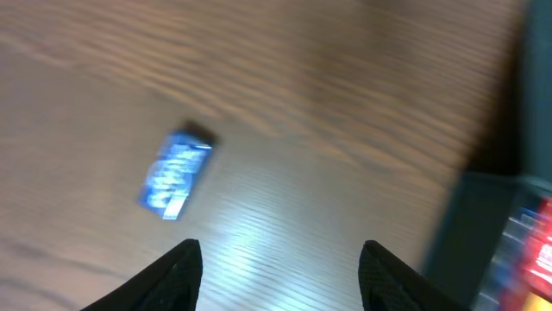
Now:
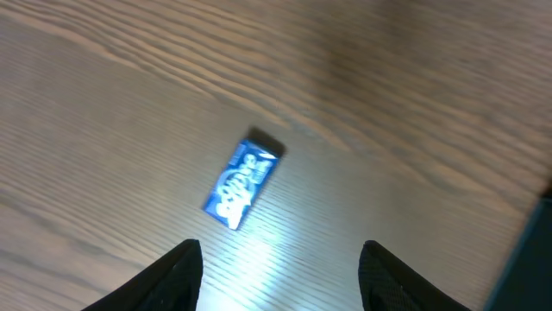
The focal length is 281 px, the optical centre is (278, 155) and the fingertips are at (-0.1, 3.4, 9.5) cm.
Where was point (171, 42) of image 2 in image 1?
[102, 40]
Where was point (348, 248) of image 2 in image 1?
[292, 234]
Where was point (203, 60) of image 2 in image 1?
[134, 56]
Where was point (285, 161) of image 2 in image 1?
[220, 150]
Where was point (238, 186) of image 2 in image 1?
[172, 176]
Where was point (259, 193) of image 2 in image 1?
[196, 183]
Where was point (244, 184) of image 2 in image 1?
[180, 174]
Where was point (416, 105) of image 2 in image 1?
[339, 90]
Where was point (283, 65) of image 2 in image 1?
[212, 57]
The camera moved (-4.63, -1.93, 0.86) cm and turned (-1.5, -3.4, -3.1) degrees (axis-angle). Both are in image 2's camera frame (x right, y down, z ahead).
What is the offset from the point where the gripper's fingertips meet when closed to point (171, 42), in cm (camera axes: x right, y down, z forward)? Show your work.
In image 1: (102, 40)
Lens distortion: small
Without the rotation = (102, 40) rotated by (1.5, 3.4, 3.1) degrees = (129, 27)
Shift in x = 129 - 171 = -42 px
Pixels from centre = 129 - 278 = -149 px
Depth = (focal length × move right - pixels from centre × move ahead) / shift = (281 × (-4.63) - (-149) × 0.86) / (-42) = (-1301.03 - (-128.14)) / (-42) = -1172.89 / (-42) = 27.9 cm
Right of the camera = (x - centre x) × depth / focal length = (171 - 278) × 27.9 / 281 = -10.6 cm
Down from the camera = (y - centre y) × depth / focal length = (42 - 155) × 27.9 / 281 = -11.2 cm
From the fingertips = (right, down, depth) - fingertips = (-10.6, -11.2, 27.9) - (-0.1, 3.4, 9.5) = (-10.5, -14.6, 18.4) cm
If I closed now, would that point be between the fingertips? no
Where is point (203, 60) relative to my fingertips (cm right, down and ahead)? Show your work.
In image 1: (134, 56)
Lens distortion: small
Without the rotation = (134, 56) rotated by (1.5, 3.4, 3.1) degrees = (159, 43)
Shift in x = 159 - 203 = -44 px
Pixels from centre = 159 - 278 = -119 px
Depth = (focal length × move right - pixels from centre × move ahead) / shift = (281 × (-4.63) - (-119) × 0.86) / (-44) = (-1301.03 - (-102.34)) / (-44) = -1198.69 / (-44) = 27.2 cm
Right of the camera = (x - centre x) × depth / focal length = (203 - 278) × 27.2 / 281 = -7.3 cm
Down from the camera = (y - centre y) × depth / focal length = (60 - 155) × 27.2 / 281 = -9.2 cm
From the fingertips = (right, down, depth) - fingertips = (-7.3, -9.2, 27.2) - (-0.1, 3.4, 9.5) = (-7.2, -12.6, 17.7) cm
If I closed now, would that point be between the fingertips? no
